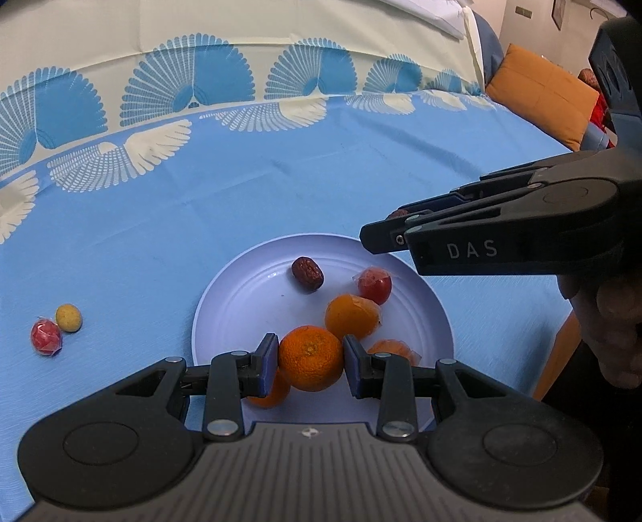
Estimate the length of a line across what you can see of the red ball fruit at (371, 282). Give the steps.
Physical size ~ 3.1 cm
Edge pixels: (358, 276), (391, 291)
Apparent size = sqrt((391 - 358)**2 + (291 - 276)**2) = 36 px
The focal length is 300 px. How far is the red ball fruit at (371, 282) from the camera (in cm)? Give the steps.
Distance from the camera = focal length * physical size / apparent size = 300 * 3.1 / 36 = 25.8 cm
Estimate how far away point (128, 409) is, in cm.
5.9
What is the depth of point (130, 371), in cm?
19.4
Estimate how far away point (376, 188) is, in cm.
38.9
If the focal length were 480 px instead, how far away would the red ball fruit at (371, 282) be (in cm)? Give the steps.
Distance from the camera = focal length * physical size / apparent size = 480 * 3.1 / 36 = 41.3 cm
